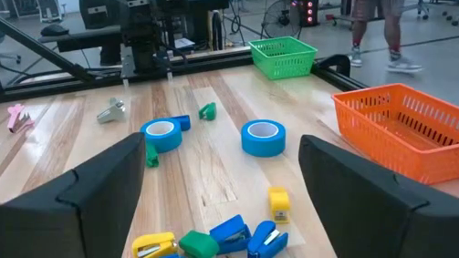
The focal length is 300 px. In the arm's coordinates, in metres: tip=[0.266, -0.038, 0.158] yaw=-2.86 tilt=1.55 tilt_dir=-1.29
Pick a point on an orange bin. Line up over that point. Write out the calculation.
Orange bin: at (419, 135)
Where the gripper would land: below the image
Error right in the image ≈ 0.274 m
Error up in the image ≈ 0.252 m
Image right, in the arm's axes = (cos(yaw), sin(yaw)) = (cos(-2.86), sin(-2.86)) = (-0.961, -0.278)
Image up, in the arm's axes = (-sin(yaw), cos(yaw)) = (0.278, -0.961)
Move = error right × image right + error up × image up = 0.274 × (-0.961, -0.278) + 0.252 × (0.278, -0.961) = (-0.193, -0.318) m
New position = tip + move = (0.266, -0.038) + (-0.193, -0.318) = (0.073, -0.356) m
Length of the move = √((-0.193)² + (-0.318)²) = 0.372 m
Lined up before the move (within 0.02 m)? 0.372 ≥ 0.02, so no
